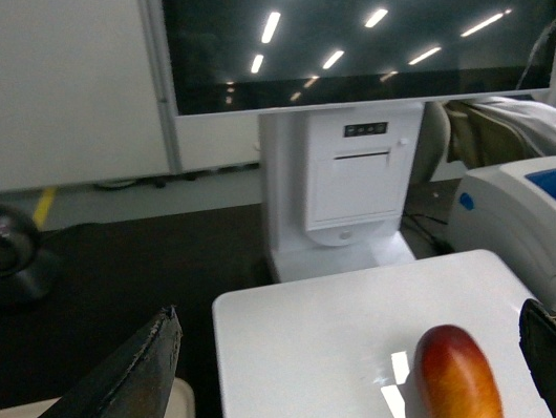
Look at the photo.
(1) What is the distance between the white terminal stand near x=332, y=183 and the mango near x=460, y=391, measured point to point?
Solution: 24.4 cm.
(2) how far away is the surface at x=454, y=223 from the scale near x=311, y=369
Solution: 35.1 cm.
(3) When you look at this picture and think about how far things are from the camera, which would you say is nearer, the scale near x=311, y=369 or the white terminal stand near x=332, y=183?
Solution: The scale.
(4) How far does the camera sit from the surface at x=235, y=341?
Solution: 41.9 cm.
